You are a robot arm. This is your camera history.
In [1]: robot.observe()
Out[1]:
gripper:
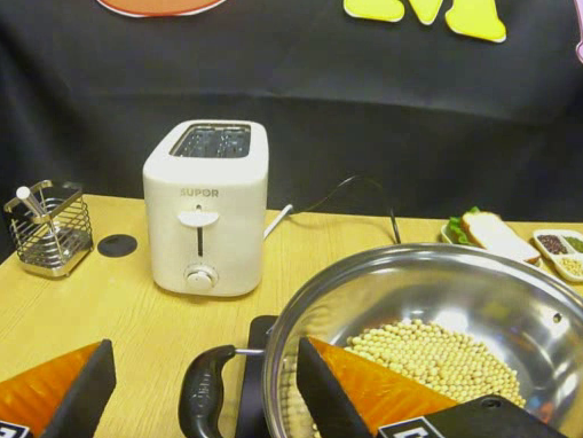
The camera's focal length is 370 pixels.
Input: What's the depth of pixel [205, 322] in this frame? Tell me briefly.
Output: Approximately 344 millimetres.
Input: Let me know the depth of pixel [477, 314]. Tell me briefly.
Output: Estimated at 284 millimetres.
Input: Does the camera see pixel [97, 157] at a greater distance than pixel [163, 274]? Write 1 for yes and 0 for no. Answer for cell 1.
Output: 1
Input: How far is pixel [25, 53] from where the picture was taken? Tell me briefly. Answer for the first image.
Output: Roughly 439 millimetres from the viewpoint.
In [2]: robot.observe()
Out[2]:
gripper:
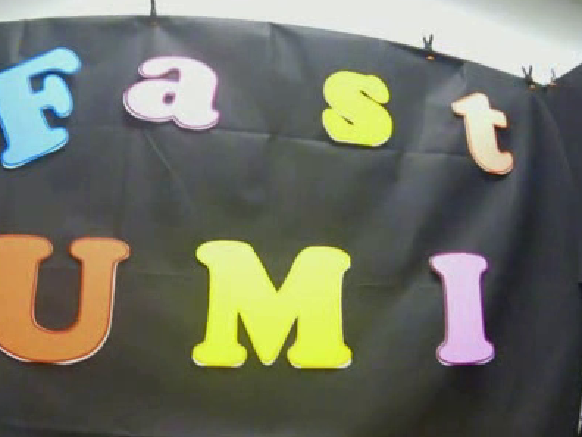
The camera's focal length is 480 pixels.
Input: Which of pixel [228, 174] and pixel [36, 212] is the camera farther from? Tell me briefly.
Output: Pixel [228, 174] is farther.
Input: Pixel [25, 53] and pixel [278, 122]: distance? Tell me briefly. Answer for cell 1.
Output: My estimate is 468 millimetres.
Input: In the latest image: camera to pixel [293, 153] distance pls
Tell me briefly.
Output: The camera is 1107 millimetres from pixel [293, 153].
